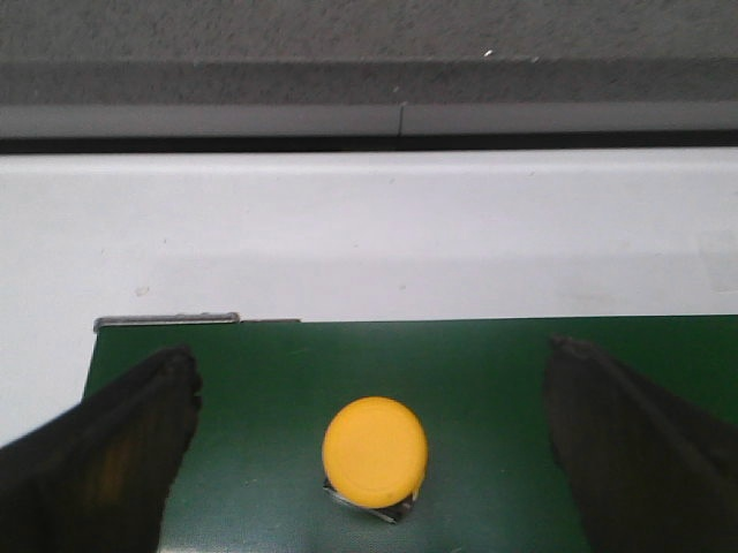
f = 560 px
- object width the yellow button: 3.9 centimeters
